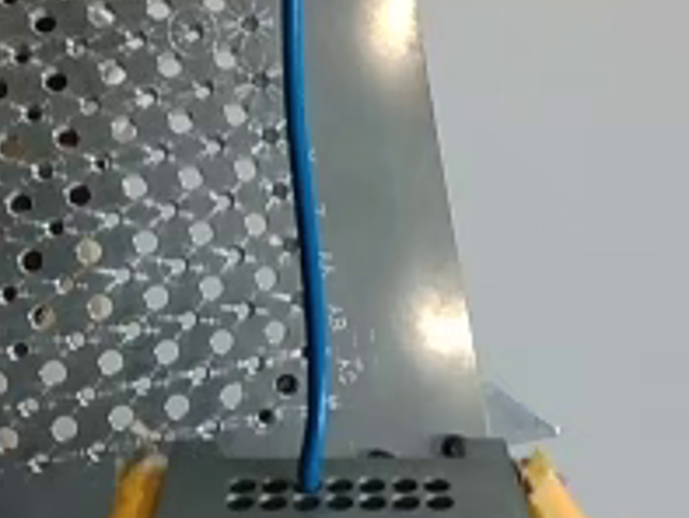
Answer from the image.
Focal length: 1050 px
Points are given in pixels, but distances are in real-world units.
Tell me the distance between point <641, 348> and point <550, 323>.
1.6 inches
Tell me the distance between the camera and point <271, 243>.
14.9 inches
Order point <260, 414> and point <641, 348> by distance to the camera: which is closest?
Point <260, 414>
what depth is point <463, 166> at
16.7 inches
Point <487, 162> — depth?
16.7 inches
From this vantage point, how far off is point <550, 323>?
17.0 inches
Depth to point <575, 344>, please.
17.1 inches
